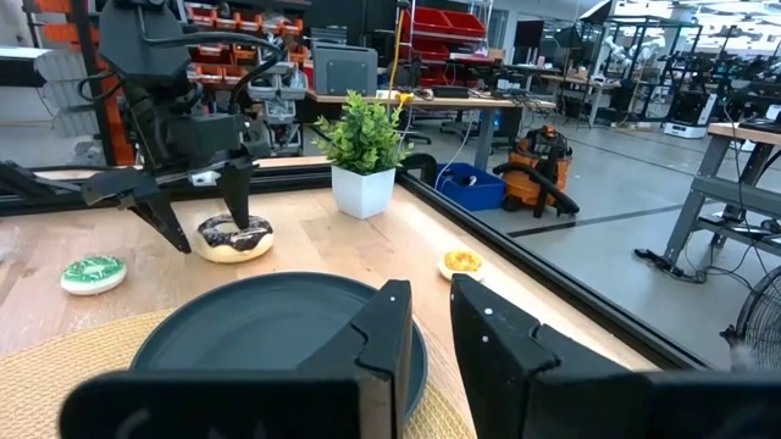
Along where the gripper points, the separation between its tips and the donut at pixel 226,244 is 281 mm.
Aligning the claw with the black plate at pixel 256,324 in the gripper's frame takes 120 mm to the left and 135 mm down.
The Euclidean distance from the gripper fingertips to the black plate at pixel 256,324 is 250 mm.
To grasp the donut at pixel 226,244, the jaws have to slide left.
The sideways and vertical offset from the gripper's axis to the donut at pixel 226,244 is 184 mm to the left and 111 mm down.
